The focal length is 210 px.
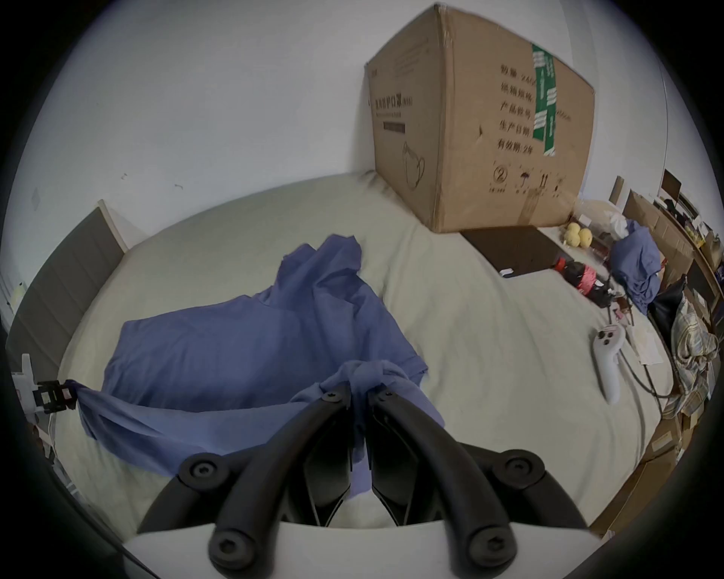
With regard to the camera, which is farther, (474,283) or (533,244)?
(533,244)

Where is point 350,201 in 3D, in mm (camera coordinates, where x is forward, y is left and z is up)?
(592, 33, 259)

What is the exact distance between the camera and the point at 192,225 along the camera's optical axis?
2.222 ft

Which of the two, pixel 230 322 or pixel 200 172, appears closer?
pixel 230 322

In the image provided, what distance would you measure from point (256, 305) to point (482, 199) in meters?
0.493

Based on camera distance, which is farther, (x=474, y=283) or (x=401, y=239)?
(x=401, y=239)

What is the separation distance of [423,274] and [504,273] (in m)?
0.157

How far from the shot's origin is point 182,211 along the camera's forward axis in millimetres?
770

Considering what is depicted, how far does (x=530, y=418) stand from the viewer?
6.62 inches

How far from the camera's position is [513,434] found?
162 mm

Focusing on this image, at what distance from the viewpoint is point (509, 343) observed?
0.243 m

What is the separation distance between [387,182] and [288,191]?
0.376 meters

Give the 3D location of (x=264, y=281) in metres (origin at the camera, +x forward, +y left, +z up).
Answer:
(0.369, 0.180, 0.016)

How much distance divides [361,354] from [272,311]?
0.521ft

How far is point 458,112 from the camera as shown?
0.263 m

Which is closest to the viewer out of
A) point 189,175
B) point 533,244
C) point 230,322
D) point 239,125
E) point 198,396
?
point 198,396

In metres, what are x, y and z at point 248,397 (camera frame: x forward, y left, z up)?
(0.219, 0.140, -0.132)

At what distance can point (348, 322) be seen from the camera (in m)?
0.270

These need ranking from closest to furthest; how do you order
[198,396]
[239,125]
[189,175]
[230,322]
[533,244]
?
[198,396], [230,322], [533,244], [239,125], [189,175]

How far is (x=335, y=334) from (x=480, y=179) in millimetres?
405

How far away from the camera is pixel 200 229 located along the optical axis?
0.622m

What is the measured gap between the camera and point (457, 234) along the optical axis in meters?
0.437

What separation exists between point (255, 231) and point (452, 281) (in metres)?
0.495
